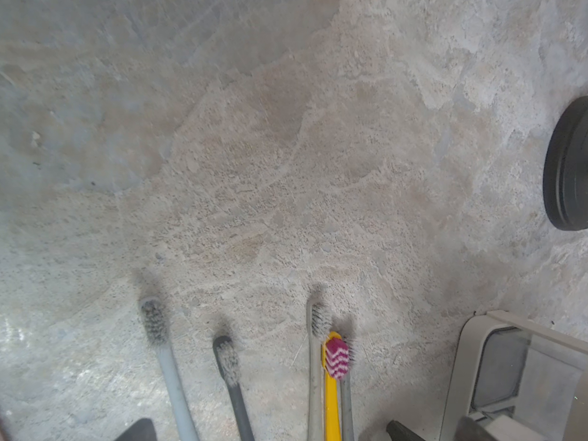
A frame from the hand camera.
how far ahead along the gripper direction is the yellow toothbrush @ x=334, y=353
The yellow toothbrush @ x=334, y=353: 0.075 metres.
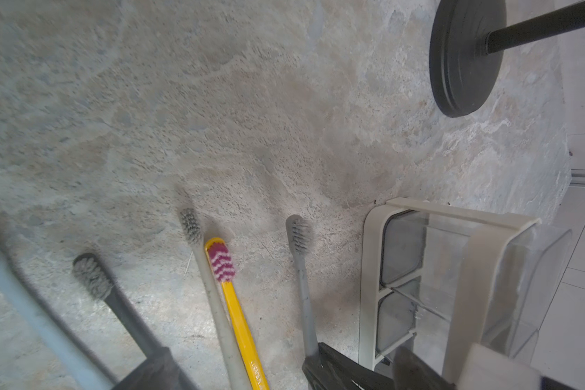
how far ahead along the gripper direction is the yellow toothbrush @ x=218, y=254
The yellow toothbrush @ x=218, y=254: 0.047 metres.
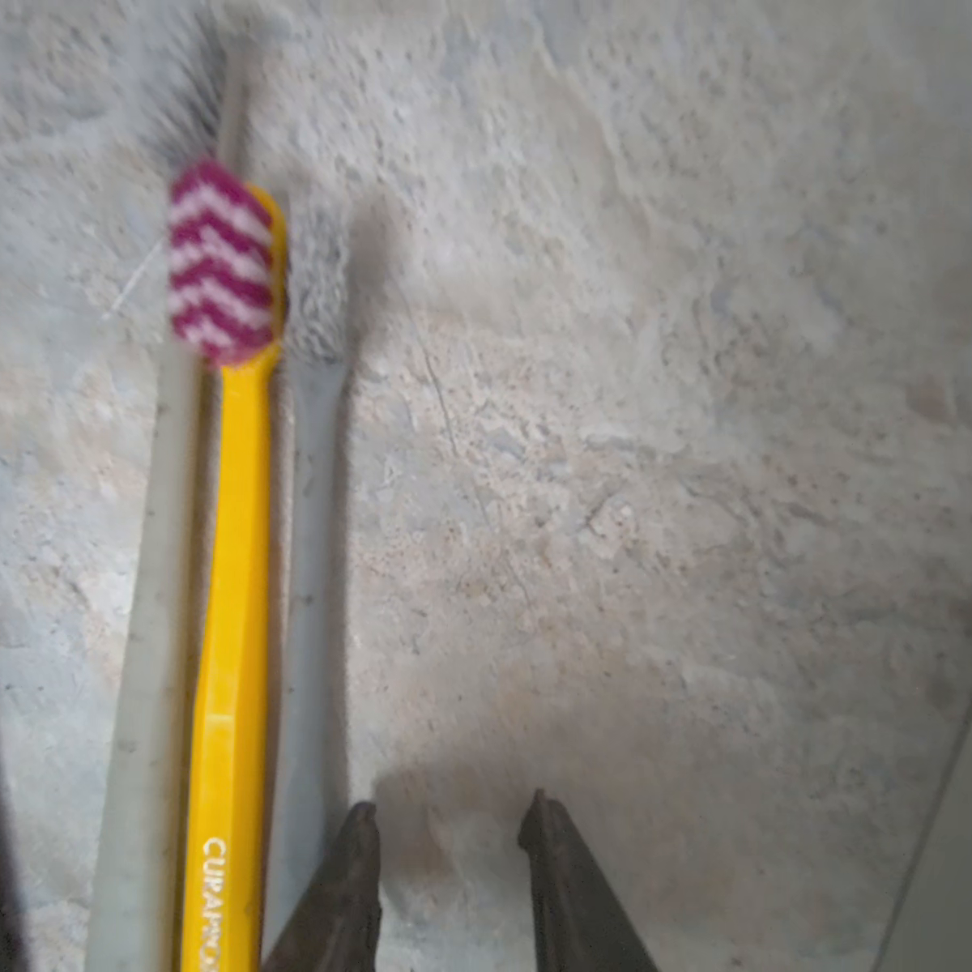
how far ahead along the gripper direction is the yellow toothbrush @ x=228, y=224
The yellow toothbrush @ x=228, y=224: 0.025 metres.
